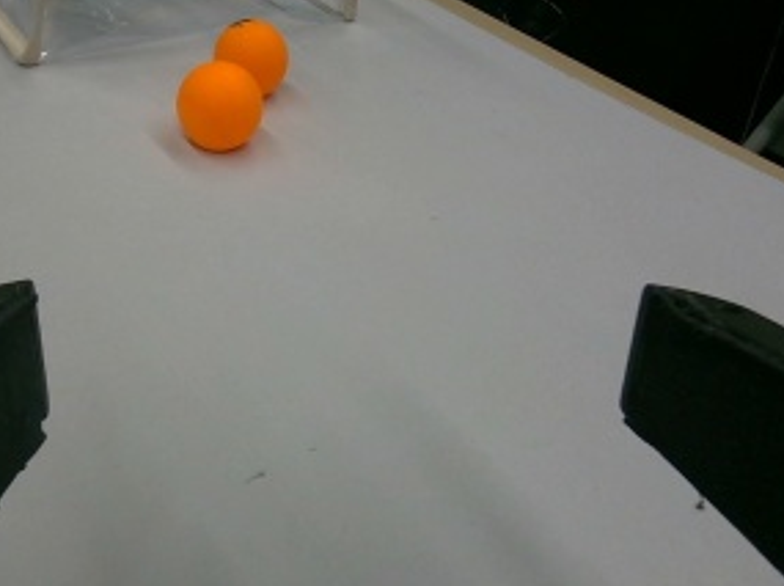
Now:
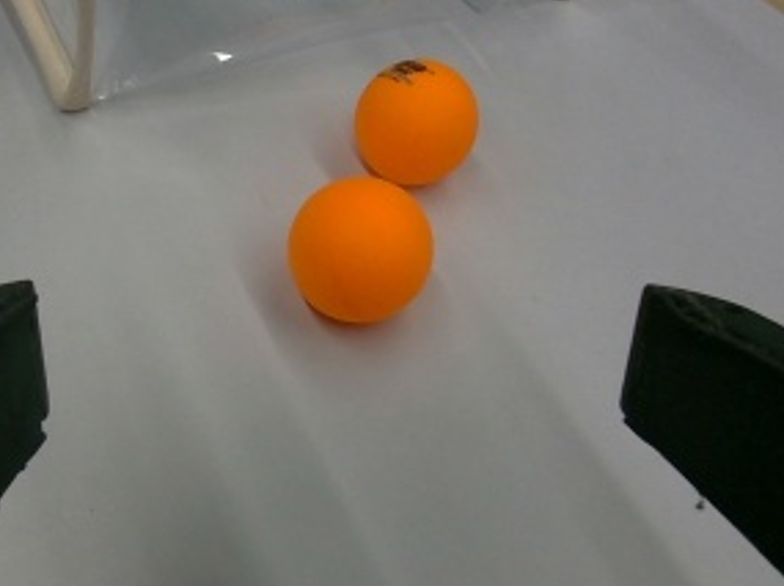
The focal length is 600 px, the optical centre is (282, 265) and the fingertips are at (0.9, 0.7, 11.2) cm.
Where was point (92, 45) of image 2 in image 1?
[42, 18]
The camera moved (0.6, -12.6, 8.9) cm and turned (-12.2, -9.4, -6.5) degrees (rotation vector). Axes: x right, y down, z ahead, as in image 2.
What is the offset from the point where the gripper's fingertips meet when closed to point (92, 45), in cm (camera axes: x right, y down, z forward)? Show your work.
Same point in image 1: (42, 18)
Lens distortion: small
Without the rotation = (42, 18) rotated by (12.2, 9.4, 6.5) degrees = (167, -154)
Parallax in y = -154 - 45 = -199 px
Pixels from centre = -154 - 265 = -419 px
Depth = (focal length * move down - pixels from centre * move ahead) / parallax = (600 * (-12.6) - (-419) * 8.9) / (-199) = (-7560 - (-3729.1)) / (-199) = -3830.9 / (-199) = 19.3 cm
Right of the camera = (x - centre x) * depth / focal length = (92 - 282) * 19.3 / 600 = -6.1 cm
Down from the camera = (y - centre y) * depth / focal length = (45 - 265) * 19.3 / 600 = -7.1 cm
Offset = (right, down, depth) - fingertips = (-6.1, -7.1, 19.3) - (0.9, 0.7, 11.2) = (-7.0, -7.8, 8.1) cm
Between the fingers? no
